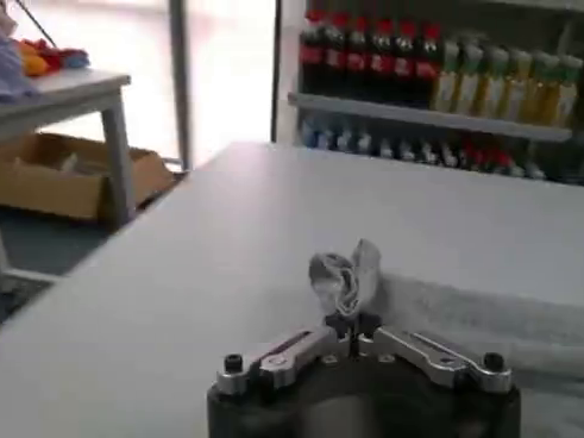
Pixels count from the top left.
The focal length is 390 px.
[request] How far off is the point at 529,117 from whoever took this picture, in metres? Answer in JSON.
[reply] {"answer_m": 1.164}
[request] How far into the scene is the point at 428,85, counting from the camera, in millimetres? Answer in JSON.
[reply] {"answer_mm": 1194}
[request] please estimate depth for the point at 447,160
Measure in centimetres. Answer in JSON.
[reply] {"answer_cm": 126.2}
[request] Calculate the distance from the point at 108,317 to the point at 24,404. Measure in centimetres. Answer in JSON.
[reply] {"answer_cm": 6.1}
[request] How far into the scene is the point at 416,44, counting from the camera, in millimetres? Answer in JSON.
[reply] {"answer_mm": 1158}
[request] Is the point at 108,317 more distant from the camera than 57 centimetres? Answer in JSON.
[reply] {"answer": false}
